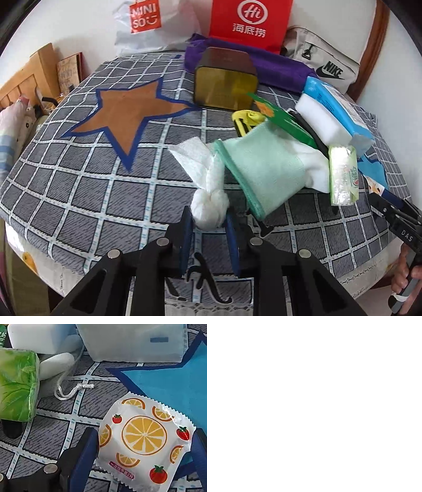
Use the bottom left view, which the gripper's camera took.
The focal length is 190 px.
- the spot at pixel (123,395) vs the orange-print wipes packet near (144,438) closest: orange-print wipes packet near (144,438)
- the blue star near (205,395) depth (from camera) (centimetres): 13.0
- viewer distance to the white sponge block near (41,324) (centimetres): 14.9
